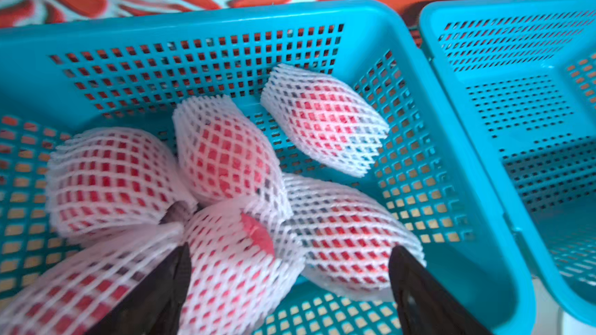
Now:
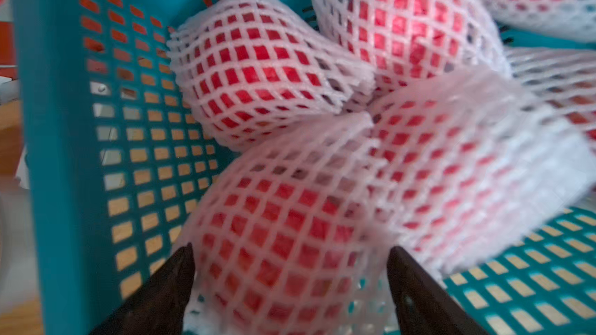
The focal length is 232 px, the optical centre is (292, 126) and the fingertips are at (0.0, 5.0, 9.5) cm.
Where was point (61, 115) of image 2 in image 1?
out of view
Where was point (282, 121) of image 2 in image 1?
[117, 228]
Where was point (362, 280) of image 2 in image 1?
out of view
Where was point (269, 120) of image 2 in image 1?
[106, 227]
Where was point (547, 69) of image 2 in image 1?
[313, 196]
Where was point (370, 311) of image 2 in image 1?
out of view
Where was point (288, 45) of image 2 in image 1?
[127, 177]
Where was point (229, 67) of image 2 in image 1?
[79, 189]
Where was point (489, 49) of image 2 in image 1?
[270, 185]
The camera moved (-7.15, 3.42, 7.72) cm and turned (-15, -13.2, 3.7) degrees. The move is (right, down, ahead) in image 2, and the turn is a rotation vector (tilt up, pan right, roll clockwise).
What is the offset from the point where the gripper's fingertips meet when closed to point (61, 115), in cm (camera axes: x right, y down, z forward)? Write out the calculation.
In image 1: out of view, so can't triangulate
Depth by eye ≈ 9.8 cm
Right of the camera = (x − centre x) × depth ÷ focal length = (61 − 292) × 9.8 ÷ 232 = -9.8 cm
Down from the camera = (y − centre y) × depth ÷ focal length = (115 − 126) × 9.8 ÷ 232 = -0.5 cm
Offset = (right, down, depth) − fingertips = (-9.8, -0.5, 9.8) − (0.0, 5.0, 9.5) = (-9.8, -5.5, 0.3) cm
Is that point where the fingertips would close? no
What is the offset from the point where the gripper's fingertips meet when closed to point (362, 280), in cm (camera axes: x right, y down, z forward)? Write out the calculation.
In image 1: out of view, so can't triangulate
Depth by eye ≈ 9.8 cm
Right of the camera ≈ 2.9 cm
Down from the camera ≈ 6.1 cm
Offset = (right, down, depth) − fingertips = (2.9, 6.1, 9.8) − (0.0, 5.0, 9.5) = (2.9, 1.1, 0.3) cm
Is that point where the fingertips would close? maybe
